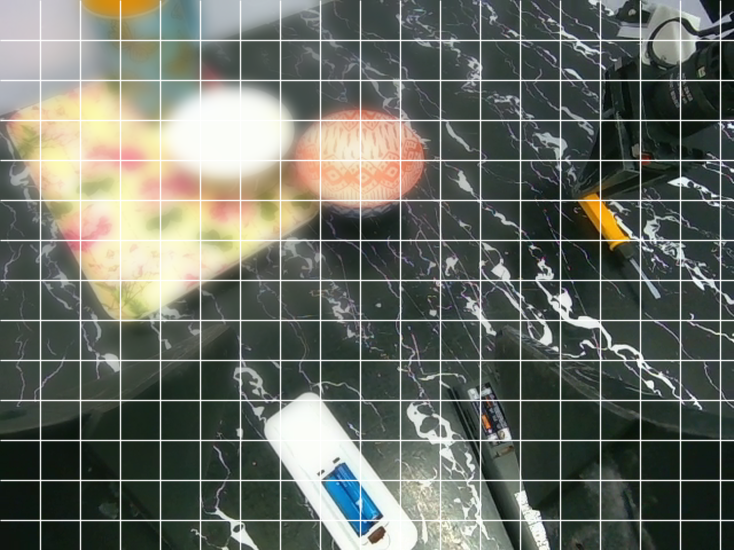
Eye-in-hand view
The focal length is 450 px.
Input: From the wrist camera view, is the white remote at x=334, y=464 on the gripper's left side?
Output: Yes.
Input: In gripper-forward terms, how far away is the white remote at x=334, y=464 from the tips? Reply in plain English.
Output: 2.4 centimeters along the approach axis.
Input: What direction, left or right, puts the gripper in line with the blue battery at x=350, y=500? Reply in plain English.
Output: left
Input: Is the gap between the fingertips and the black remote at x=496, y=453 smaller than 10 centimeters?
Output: No.
